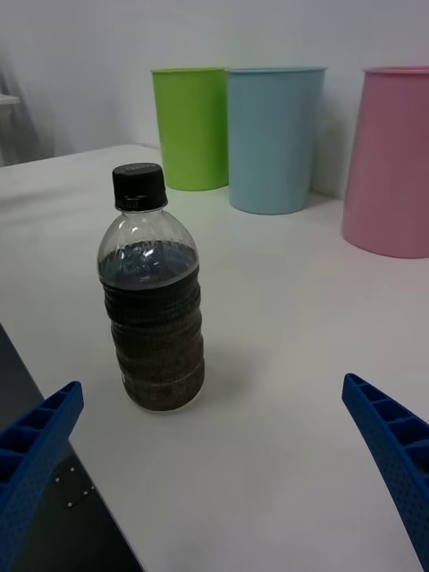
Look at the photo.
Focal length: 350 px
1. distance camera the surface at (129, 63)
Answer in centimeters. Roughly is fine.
Maybe 101 centimeters.
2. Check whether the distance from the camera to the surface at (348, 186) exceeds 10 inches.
Yes
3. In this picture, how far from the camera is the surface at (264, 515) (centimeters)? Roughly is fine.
It's 21 centimeters away.
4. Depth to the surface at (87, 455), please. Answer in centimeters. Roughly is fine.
Somewhere near 25 centimeters.
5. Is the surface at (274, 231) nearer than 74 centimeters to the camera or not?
Yes
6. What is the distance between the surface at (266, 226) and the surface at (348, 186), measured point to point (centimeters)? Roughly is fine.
Roughly 14 centimeters.
